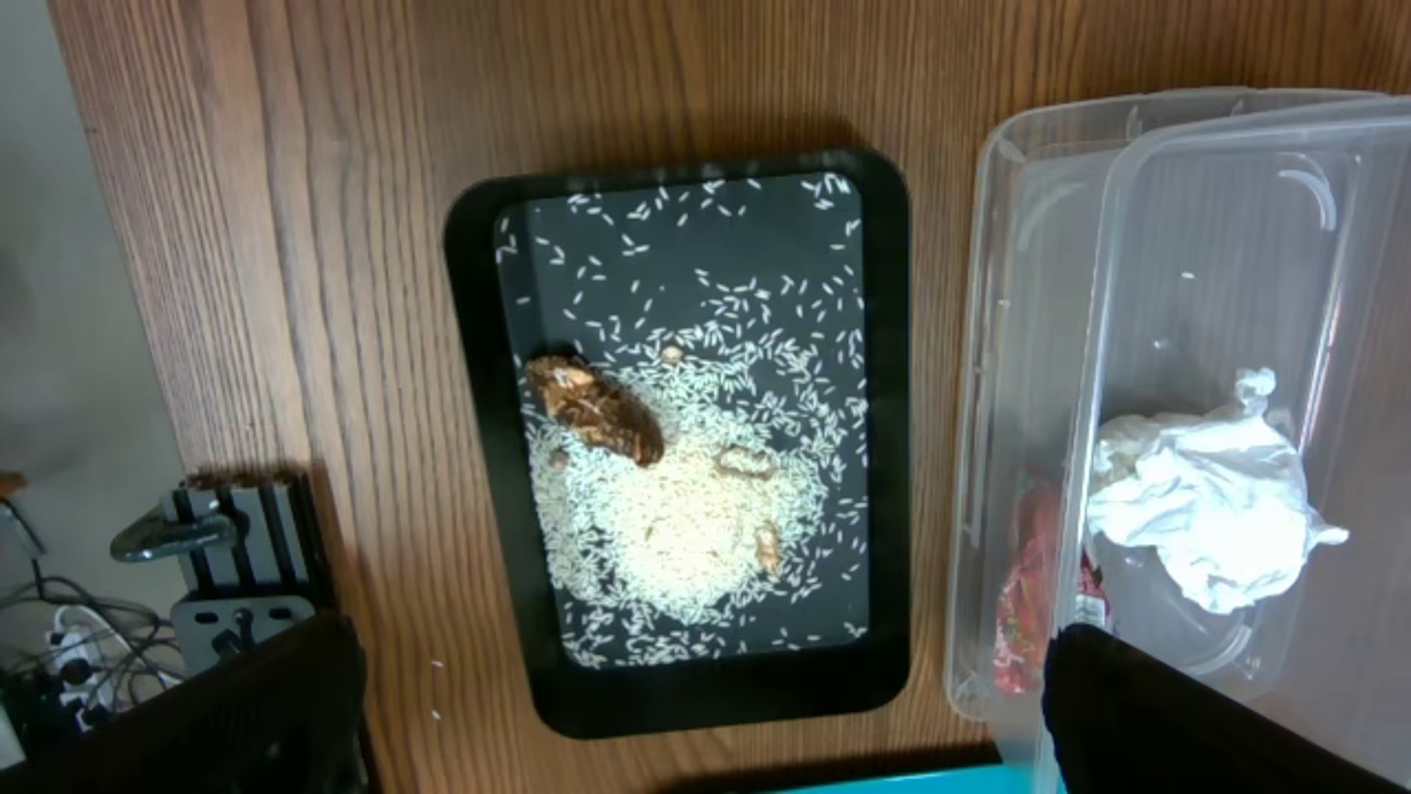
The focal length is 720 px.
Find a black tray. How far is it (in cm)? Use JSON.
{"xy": [845, 673], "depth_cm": 39.5}
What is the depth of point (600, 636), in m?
0.383
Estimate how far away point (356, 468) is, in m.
0.350
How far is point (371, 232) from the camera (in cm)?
31.6
